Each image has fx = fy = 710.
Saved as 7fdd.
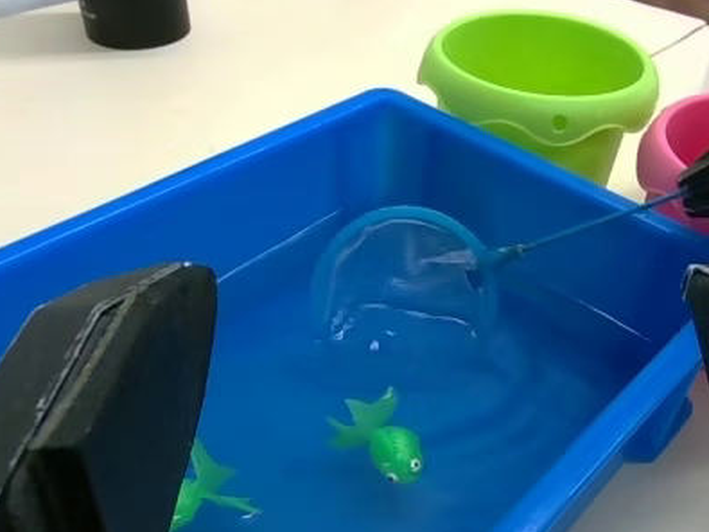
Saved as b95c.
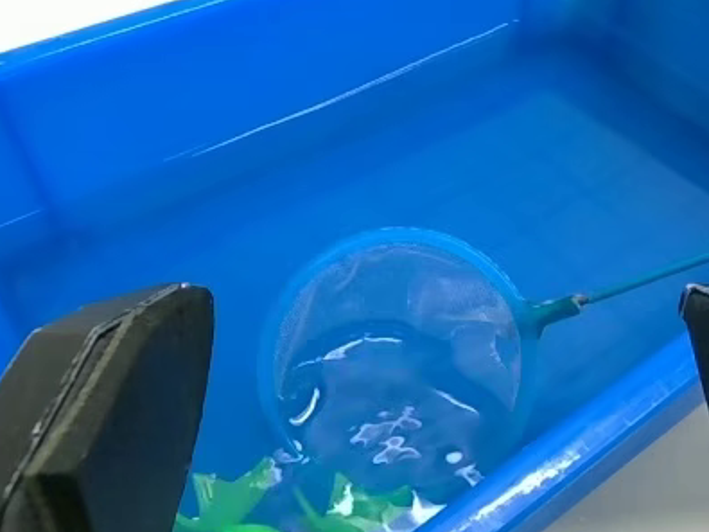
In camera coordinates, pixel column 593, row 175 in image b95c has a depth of 28 centimeters.
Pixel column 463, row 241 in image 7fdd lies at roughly 30 centimeters from the camera.
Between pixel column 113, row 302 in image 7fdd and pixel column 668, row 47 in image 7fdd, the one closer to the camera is pixel column 113, row 302 in image 7fdd.
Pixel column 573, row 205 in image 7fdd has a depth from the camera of 28 centimeters.
